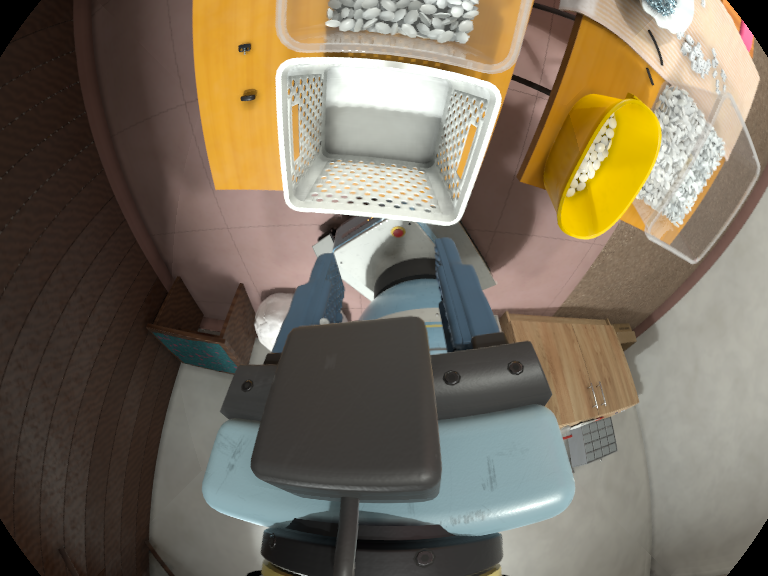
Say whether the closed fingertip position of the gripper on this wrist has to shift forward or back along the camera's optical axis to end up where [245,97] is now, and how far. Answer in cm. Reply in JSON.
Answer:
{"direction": "forward", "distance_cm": 10.5}

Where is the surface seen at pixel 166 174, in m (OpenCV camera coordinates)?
(-0.944, -0.493, 0.830)

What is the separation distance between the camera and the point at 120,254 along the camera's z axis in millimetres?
865

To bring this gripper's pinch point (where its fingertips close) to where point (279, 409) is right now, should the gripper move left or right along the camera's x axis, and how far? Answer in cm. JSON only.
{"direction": "left", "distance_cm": 2.0}

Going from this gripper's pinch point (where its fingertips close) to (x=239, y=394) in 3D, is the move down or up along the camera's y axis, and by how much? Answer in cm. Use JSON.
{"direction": "down", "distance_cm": 4.6}

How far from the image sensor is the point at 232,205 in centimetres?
99.6

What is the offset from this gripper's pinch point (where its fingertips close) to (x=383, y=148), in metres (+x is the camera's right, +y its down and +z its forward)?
(-0.002, -0.184, 0.189)

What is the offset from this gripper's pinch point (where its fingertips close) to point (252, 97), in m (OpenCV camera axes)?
(-0.177, -0.240, 0.109)

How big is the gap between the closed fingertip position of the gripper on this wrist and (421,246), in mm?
773

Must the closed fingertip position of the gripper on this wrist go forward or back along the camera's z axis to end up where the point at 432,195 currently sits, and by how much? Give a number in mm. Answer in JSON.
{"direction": "forward", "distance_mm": 162}

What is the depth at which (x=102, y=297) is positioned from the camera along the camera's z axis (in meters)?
0.758

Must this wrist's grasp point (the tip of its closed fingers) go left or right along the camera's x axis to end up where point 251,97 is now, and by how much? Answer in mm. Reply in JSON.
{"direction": "left", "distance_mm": 178}

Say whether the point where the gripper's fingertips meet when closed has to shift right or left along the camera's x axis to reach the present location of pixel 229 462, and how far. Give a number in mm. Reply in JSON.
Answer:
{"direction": "left", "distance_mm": 42}

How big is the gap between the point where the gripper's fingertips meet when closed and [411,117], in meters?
0.264

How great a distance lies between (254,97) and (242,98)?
17mm

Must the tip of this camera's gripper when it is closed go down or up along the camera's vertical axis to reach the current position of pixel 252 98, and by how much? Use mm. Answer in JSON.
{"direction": "up", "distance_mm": 239}

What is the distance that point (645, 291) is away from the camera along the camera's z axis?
1.409 m

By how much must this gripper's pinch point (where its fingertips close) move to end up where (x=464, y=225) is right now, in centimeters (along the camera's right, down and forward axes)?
(33.8, -25.1, 92.8)
